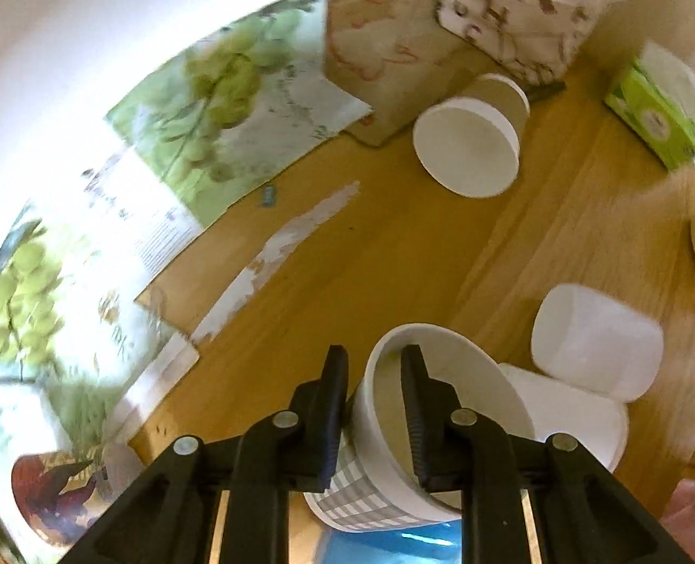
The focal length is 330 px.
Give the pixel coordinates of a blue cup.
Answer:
(393, 563)

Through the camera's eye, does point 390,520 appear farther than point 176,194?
No

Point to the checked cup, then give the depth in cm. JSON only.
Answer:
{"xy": [372, 496], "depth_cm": 9.3}

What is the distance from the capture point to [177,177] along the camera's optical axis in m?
0.203

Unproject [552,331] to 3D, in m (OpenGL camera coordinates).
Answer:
(0.121, -0.031, -0.169)

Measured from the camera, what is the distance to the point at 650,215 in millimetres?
229

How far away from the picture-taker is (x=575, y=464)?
2.08 inches

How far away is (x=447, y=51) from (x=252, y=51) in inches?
8.05

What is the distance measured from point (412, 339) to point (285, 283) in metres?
0.107

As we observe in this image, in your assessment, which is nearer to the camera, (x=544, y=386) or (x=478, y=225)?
(x=544, y=386)

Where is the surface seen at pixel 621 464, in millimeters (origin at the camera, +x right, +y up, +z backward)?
(229, -161, -176)

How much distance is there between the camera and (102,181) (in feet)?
0.488

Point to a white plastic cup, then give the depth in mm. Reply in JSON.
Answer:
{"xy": [597, 348], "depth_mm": 150}

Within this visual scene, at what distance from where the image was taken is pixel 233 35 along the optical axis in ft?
0.467

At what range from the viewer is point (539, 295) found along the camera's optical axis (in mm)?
210

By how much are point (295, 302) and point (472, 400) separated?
12.3 cm

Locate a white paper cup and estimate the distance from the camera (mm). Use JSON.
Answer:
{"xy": [576, 413], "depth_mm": 134}

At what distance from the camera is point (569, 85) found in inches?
10.30

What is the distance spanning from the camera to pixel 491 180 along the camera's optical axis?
19.4 centimetres

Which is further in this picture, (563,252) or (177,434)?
(563,252)

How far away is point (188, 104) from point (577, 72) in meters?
0.417
